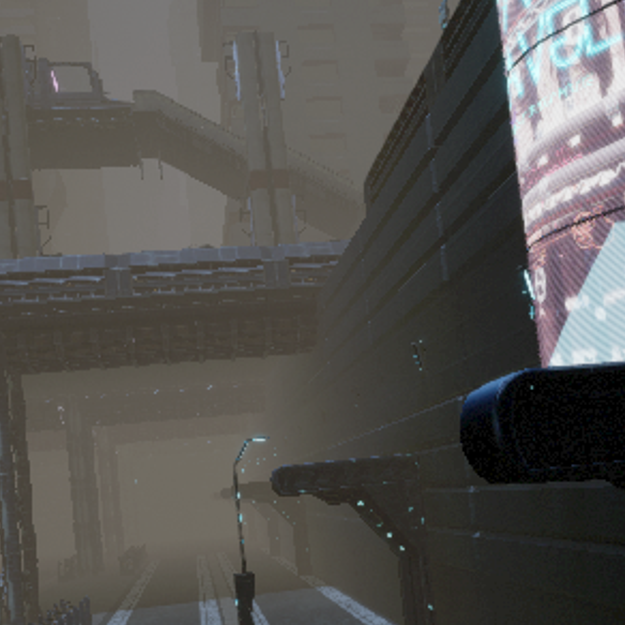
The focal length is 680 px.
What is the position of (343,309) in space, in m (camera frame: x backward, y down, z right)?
(-23.62, 0.09, 1.00)

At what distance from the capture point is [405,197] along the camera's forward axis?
17121mm

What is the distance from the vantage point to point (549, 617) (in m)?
11.0

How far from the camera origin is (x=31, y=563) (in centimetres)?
2586

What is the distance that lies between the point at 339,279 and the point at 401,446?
772 centimetres

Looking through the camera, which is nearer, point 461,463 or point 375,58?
point 461,463

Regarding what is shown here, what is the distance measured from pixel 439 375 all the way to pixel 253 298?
13.1 metres

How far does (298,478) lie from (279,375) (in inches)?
950

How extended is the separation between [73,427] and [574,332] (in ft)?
139

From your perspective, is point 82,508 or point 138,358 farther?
point 82,508

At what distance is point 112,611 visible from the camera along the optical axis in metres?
26.7

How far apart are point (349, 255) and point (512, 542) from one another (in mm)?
12280

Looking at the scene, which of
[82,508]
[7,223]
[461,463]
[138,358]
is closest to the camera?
[461,463]

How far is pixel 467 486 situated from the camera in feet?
46.6

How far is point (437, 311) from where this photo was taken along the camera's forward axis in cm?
1582

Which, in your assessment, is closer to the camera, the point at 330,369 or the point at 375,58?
the point at 330,369

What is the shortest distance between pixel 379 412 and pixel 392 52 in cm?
4726

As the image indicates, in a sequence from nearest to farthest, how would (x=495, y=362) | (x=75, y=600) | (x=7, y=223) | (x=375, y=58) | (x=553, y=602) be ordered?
(x=553, y=602)
(x=495, y=362)
(x=75, y=600)
(x=7, y=223)
(x=375, y=58)

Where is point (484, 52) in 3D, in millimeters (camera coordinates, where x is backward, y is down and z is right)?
(-12962, -4191, 2867)

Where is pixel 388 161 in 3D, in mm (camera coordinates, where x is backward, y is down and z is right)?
(-19449, -3730, 1946)

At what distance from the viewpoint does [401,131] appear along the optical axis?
18.4 m

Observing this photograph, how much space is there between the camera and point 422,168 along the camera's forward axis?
16215mm

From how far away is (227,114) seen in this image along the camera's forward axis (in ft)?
197
